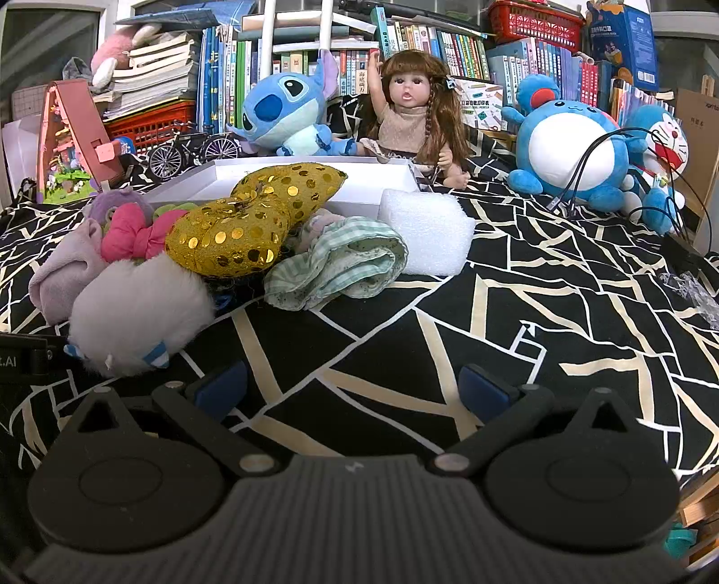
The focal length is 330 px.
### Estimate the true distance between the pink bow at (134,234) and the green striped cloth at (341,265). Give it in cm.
~14.6 centimeters

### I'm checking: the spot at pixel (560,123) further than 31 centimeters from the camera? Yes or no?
Yes

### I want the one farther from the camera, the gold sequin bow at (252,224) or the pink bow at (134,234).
The pink bow

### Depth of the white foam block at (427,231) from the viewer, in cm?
~22.6 centimeters

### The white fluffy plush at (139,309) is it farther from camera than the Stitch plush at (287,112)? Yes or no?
No

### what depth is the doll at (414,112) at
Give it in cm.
~47.8 centimeters

